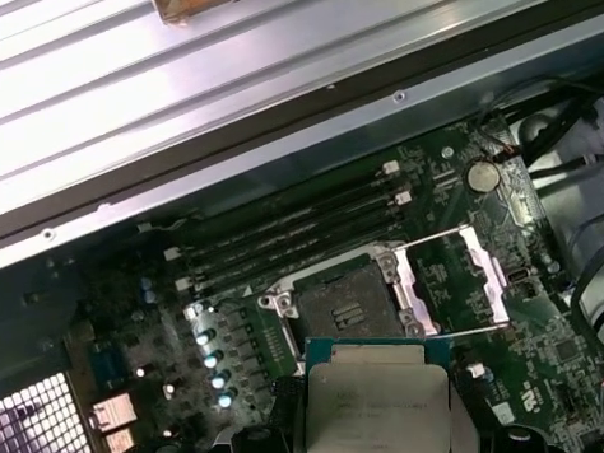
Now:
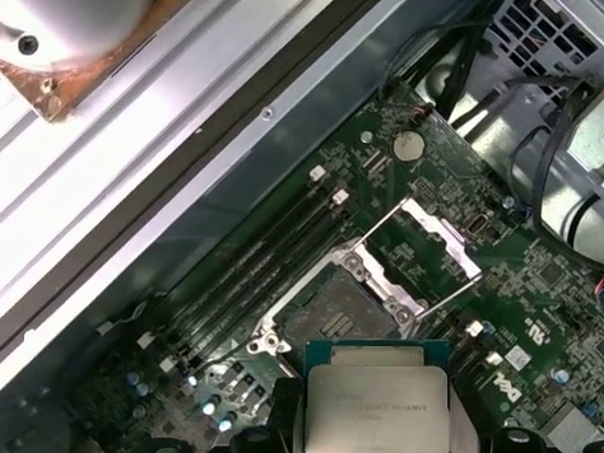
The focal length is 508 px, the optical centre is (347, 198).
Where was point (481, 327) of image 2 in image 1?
[482, 372]
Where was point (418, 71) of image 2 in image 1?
[518, 112]
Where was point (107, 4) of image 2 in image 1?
out of view
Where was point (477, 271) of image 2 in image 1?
[504, 319]
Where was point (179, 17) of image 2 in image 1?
out of view
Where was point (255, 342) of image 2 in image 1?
[268, 298]
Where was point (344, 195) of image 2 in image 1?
[408, 198]
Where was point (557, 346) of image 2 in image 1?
[543, 419]
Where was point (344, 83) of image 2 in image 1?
[459, 96]
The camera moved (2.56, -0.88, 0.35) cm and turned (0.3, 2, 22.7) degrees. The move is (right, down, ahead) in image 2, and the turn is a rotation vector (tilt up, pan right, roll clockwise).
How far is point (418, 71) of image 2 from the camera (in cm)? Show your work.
Same point in image 1: (518, 112)
Lens distortion: small
With the camera's turn undone = (518, 112) rotated by (-0.3, -2, -22.7) degrees = (454, 60)
Disparity in x = 454 - 418 = 36 px
Pixels from centre = 454 - 347 = 107 px
Depth = (focal length * move right - pixels from centre * move ahead) / disparity = (508 * 2.56 - 107 * 0.35) / 36 = (1300.48 - 37.45) / 36 = 1263.03 / 36 = 35.1 cm
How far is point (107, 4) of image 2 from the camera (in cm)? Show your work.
Same point in image 1: out of view, so can't triangulate
Estimated depth: about 31.8 cm
